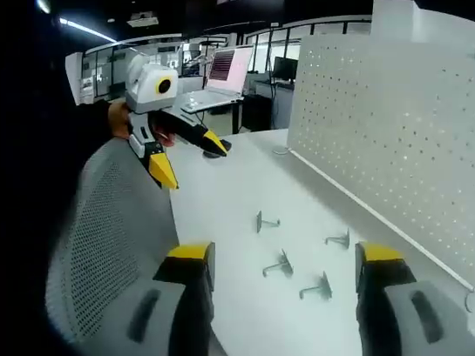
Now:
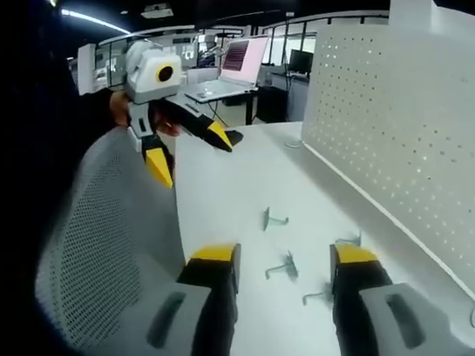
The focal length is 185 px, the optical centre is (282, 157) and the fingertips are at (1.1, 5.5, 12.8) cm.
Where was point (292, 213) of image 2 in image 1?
[283, 215]
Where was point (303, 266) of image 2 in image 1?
[297, 263]
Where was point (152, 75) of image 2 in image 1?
[152, 87]
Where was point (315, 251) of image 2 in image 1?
[308, 248]
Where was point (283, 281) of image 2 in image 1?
[279, 278]
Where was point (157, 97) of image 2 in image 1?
[156, 107]
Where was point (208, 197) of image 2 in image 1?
[203, 203]
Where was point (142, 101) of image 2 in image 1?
[142, 111]
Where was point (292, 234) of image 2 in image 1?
[284, 235]
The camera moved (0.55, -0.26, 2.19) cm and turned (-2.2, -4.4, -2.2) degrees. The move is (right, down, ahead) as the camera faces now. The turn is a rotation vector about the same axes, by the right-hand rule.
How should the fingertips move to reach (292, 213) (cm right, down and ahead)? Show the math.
In image 1: (283, 215)
Lens distortion: small
Without the rotation = (283, 215) rotated by (2.2, 4.4, 2.2) degrees = (295, 208)
Parallax in y = 208 - 213 = -5 px, too small to triangulate
Depth by eye ≈ 32.7 cm
Right of the camera ≈ 1.8 cm
Down from the camera ≈ 10.2 cm
Offset = (right, down, depth) - fingertips = (1.8, 10.2, 32.7) - (1.1, 5.5, 12.8) = (0.7, 4.7, 19.9) cm
Would the fingertips close on that exact spot? no
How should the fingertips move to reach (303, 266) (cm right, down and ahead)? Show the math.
In image 1: (297, 263)
Lens distortion: large, but it mostly cancels out here
Without the rotation = (297, 263) rotated by (2.2, 4.4, 2.2) degrees = (307, 255)
Parallax in y = 255 - 266 = -11 px
Pixels from centre = 255 - 157 = 98 px
Depth = (focal length * move down - pixels from centre * move ahead) / parallax = (185 * (-0.26) - 98 * 2.19) / (-11) = (-48.1 - 214.62) / (-11) = -262.72 / (-11) = 23.9 cm
Right of the camera ≈ 3.1 cm
Down from the camera ≈ 16.1 cm
Offset = (right, down, depth) - fingertips = (3.1, 16.1, 23.9) - (1.1, 5.5, 12.8) = (2.0, 10.6, 11.1) cm
Would the fingertips close on that exact spot? no
